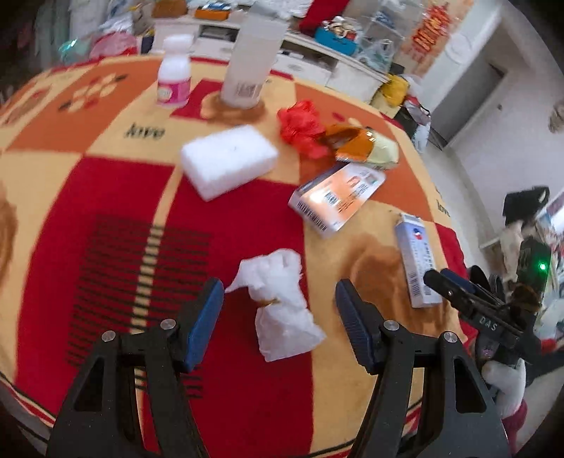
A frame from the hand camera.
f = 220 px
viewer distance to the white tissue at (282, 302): 13 centimeters
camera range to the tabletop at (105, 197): 16 centimeters
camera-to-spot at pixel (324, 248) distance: 21 centimeters
